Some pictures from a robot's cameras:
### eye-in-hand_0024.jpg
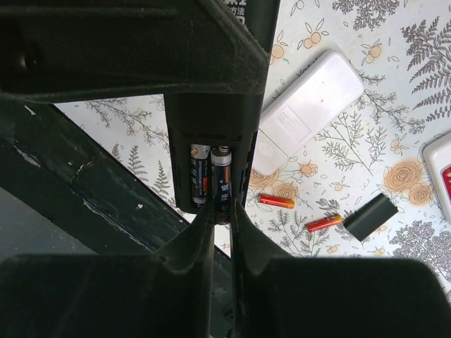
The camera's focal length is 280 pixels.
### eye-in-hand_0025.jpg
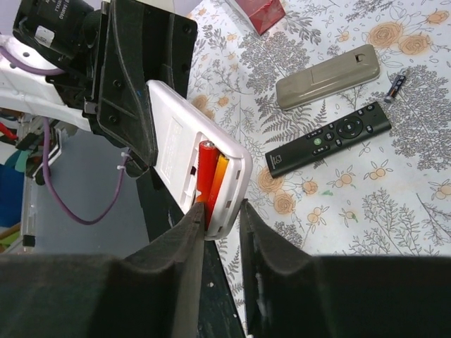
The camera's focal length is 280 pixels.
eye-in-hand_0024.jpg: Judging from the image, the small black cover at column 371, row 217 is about 62mm long.
